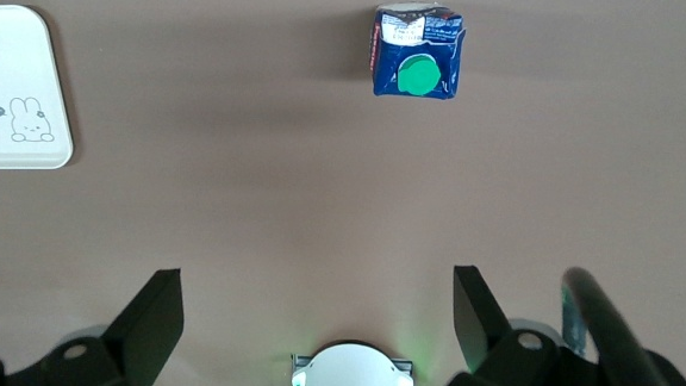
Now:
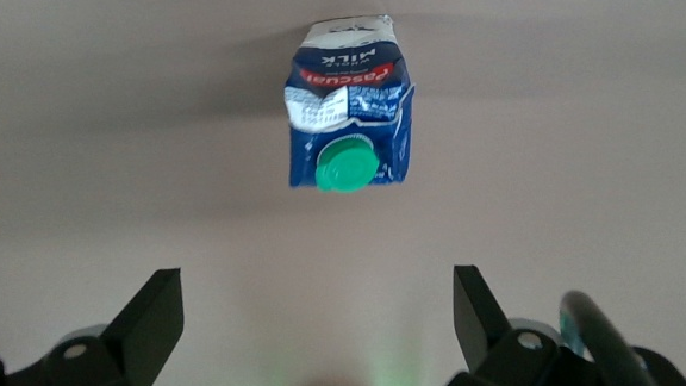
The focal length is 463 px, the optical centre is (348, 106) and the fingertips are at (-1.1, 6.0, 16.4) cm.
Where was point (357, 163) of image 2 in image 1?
[426, 73]
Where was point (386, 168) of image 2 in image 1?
[443, 84]
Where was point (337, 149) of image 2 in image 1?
[414, 60]
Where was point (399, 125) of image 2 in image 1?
[455, 53]
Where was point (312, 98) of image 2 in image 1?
[401, 22]
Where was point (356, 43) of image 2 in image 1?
[420, 8]
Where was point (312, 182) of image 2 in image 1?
[394, 84]
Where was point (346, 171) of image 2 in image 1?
[418, 77]
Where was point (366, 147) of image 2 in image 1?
[432, 62]
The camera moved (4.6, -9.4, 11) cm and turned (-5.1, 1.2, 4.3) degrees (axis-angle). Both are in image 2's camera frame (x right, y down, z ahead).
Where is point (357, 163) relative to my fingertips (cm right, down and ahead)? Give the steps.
Same point in image 1: (426, 73)
Lens distortion: small
Without the rotation = (426, 73) rotated by (5.1, -1.2, -4.3) degrees = (413, 26)
Shift in y = 26 - 163 = -137 px
Pixels from centre = 26 - 106 = -80 px
Depth = (focal length * move down - pixels from centre * move ahead) / shift = (463 * (-9.4) - (-80) * 11) / (-137) = (-4352.2 - (-880)) / (-137) = -3472.2 / (-137) = 25.3 cm
Right of the camera = (x - centre x) * depth / focal length = (357 - 348) * 25.3 / 463 = 0.5 cm
Down from the camera = (y - centre y) * depth / focal length = (163 - 106) * 25.3 / 463 = 3.1 cm
Offset = (right, down, depth) - fingertips = (0.5, 3.1, 25.3) - (-1.1, 6.0, 16.4) = (1.6, -2.9, 8.9) cm
Would closing now pinch that exact spot? no
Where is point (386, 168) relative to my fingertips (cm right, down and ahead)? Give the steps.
Same point in image 1: (443, 84)
Lens distortion: small
Without the rotation = (443, 84) rotated by (5.1, -1.2, -4.3) degrees = (430, 36)
Shift in y = 36 - 168 = -132 px
Pixels from centre = 36 - 106 = -70 px
Depth = (focal length * move down - pixels from centre * move ahead) / shift = (463 * (-9.4) - (-70) * 11) / (-132) = (-4352.2 - (-770)) / (-132) = -3582.2 / (-132) = 27.1 cm
Right of the camera = (x - centre x) * depth / focal length = (386 - 348) * 27.1 / 463 = 2.2 cm
Down from the camera = (y - centre y) * depth / focal length = (168 - 106) * 27.1 / 463 = 3.6 cm
Offset = (right, down, depth) - fingertips = (2.2, 3.6, 27.1) - (-1.1, 6.0, 16.4) = (3.3, -2.4, 10.7) cm
Would closing now pinch that exact spot? no
